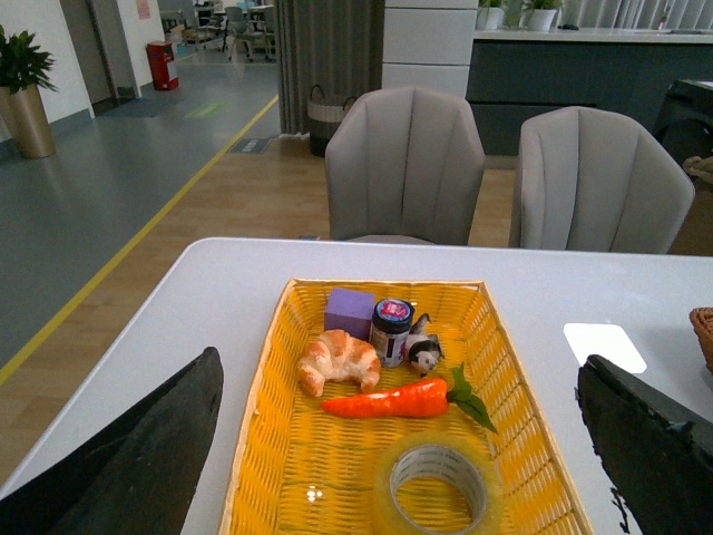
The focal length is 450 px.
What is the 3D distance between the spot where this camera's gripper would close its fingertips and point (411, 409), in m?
0.405

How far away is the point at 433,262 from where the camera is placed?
32.17 inches

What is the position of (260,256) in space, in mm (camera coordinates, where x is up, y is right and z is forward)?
(30, -178, 830)

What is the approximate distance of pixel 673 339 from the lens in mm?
636

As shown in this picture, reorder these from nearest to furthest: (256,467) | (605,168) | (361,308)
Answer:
(256,467)
(361,308)
(605,168)

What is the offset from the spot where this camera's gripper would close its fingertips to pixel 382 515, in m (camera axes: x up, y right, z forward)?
(-0.177, 0.013, 0.259)

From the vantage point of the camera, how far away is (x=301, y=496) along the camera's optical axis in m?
0.414

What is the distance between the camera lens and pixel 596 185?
3.542 feet

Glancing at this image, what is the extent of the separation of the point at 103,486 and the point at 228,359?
55.0cm

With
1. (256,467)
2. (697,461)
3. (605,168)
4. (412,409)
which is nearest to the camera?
(697,461)

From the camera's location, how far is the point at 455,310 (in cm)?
63.0

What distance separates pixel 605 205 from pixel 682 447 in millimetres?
1181

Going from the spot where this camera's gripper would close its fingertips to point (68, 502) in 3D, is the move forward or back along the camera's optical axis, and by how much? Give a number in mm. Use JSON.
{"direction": "back", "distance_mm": 43}

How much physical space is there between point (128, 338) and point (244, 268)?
9.16 inches

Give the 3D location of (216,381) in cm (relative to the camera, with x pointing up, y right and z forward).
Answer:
(-2.4, -3.0, 9.7)

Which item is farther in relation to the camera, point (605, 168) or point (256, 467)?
point (605, 168)

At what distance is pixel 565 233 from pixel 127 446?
1194 mm

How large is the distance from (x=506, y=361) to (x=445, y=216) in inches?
30.52

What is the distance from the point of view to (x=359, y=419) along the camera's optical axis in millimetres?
494

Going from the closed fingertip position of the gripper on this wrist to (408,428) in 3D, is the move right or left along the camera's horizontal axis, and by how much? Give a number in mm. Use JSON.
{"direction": "right", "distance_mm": 49}

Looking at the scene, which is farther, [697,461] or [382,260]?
[382,260]

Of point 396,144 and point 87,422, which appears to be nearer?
point 87,422

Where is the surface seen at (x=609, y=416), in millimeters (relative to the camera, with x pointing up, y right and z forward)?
(-29, 51, 89)

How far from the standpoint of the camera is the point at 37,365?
5.207 feet

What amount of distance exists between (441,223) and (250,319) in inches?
29.07

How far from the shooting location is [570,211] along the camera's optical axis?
3.604 ft

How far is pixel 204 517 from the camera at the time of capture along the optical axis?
40.4 centimetres
